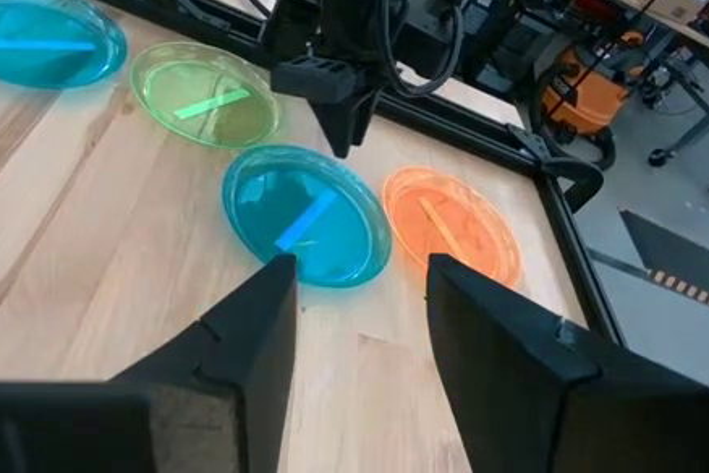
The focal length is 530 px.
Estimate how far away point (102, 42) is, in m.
0.496
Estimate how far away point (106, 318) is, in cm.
32.2
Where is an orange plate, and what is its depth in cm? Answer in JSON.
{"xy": [447, 222], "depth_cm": 53.5}
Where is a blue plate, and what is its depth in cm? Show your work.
Position in the image: (303, 208)
Endpoints: (227, 175), (389, 256)
Apparent size = sqrt((389 - 227)**2 + (256 - 175)**2) = 181 px
Physical size ~ 15.6 cm
Distance from the camera = focal length * physical size / apparent size = 530 * 15.6 / 181 = 45.7 cm
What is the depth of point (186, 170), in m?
0.436
